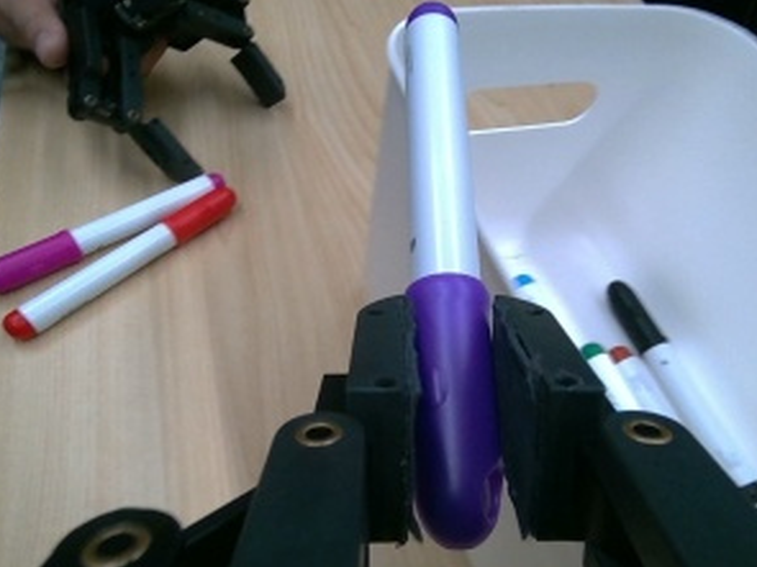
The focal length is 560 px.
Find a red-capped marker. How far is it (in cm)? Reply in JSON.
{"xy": [188, 221], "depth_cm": 31.0}
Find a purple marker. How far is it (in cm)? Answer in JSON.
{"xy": [460, 468], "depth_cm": 9.1}
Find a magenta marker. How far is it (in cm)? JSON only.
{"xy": [26, 265], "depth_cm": 27.7}
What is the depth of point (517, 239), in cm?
34.9
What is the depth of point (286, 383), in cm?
27.8
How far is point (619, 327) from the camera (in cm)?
32.7
